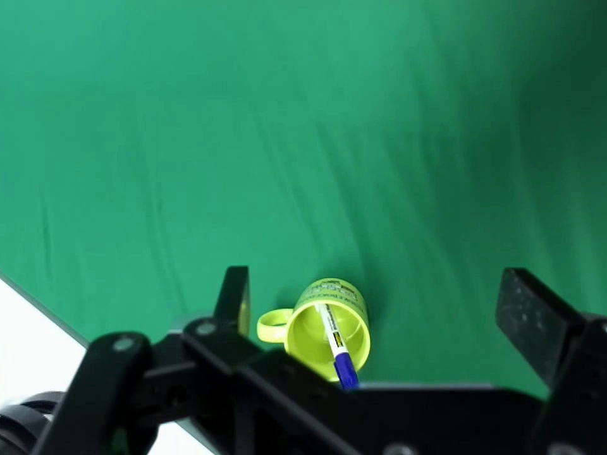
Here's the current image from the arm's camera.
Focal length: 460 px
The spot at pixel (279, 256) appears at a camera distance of 21.9 in.
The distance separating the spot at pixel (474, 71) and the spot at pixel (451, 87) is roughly 1.1 in.
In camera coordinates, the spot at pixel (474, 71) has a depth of 19.7 in.
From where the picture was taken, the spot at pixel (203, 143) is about 21.5 in away.
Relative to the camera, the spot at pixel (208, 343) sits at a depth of 4.3 in.
